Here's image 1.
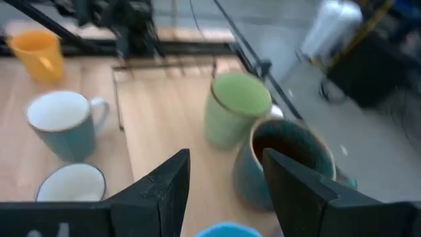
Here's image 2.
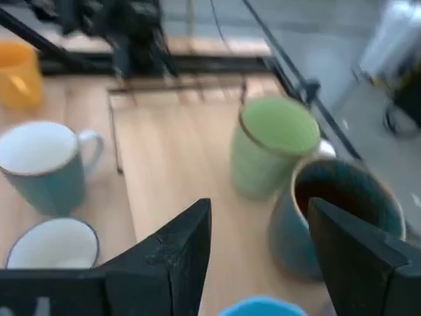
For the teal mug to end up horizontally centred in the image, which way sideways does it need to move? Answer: right
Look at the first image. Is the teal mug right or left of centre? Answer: left
